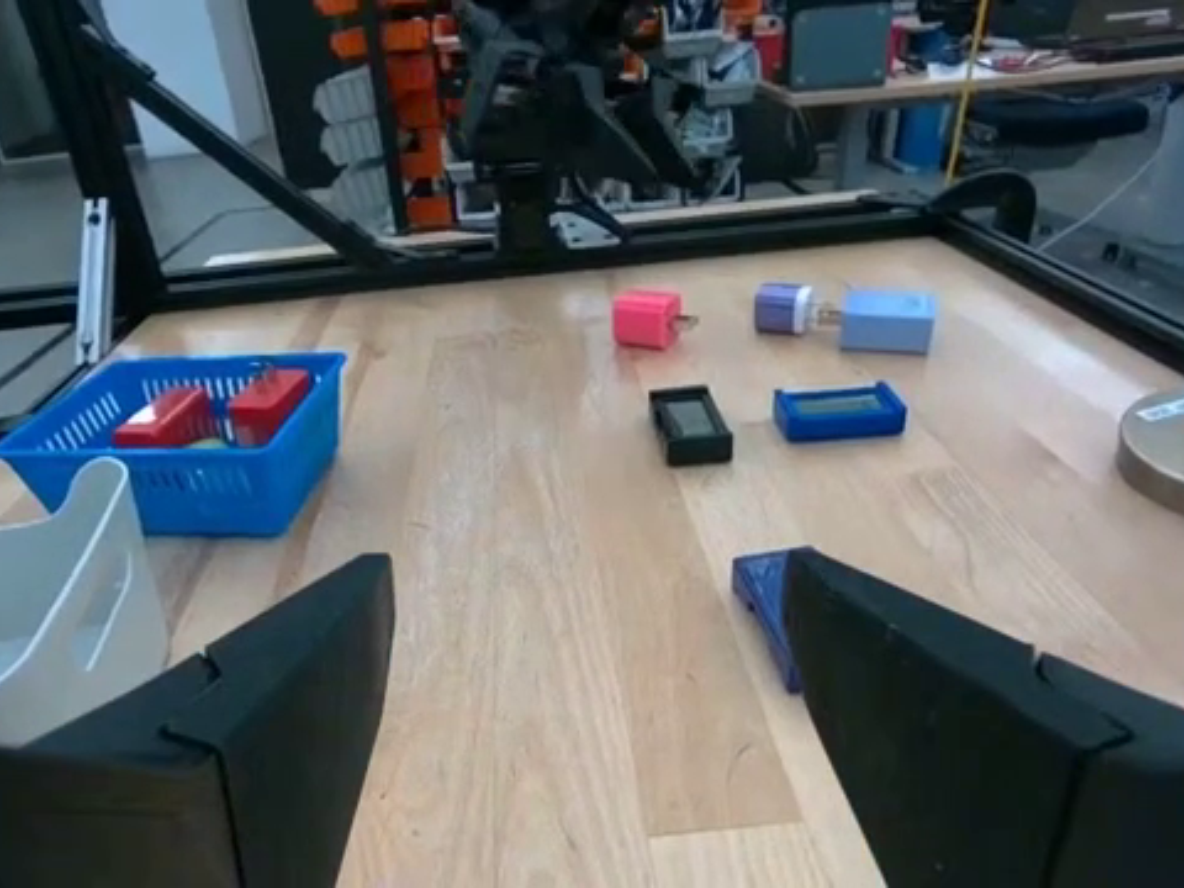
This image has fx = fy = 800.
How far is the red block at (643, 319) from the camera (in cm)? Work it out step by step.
True size ~ 4.5 cm
Endpoints: (612, 319), (679, 319)
Size in pixels = 679 - 612 = 67 px
Distance = focal length * true size / size in pixels = 800 * 4.5 / 67 = 53.7 cm
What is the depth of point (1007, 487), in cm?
37.0
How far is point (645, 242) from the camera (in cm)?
70.9
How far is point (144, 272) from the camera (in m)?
0.715
